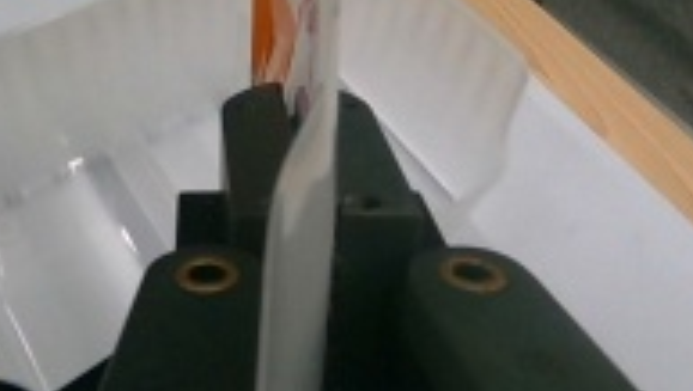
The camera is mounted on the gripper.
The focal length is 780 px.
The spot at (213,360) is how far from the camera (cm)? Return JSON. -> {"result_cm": 6.2}
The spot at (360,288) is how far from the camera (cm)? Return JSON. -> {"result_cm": 8.0}
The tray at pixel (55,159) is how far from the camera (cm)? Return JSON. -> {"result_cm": 35.8}
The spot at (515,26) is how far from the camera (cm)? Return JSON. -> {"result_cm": 49.3}
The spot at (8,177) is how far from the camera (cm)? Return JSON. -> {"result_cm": 34.6}
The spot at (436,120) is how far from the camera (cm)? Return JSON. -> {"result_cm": 37.6}
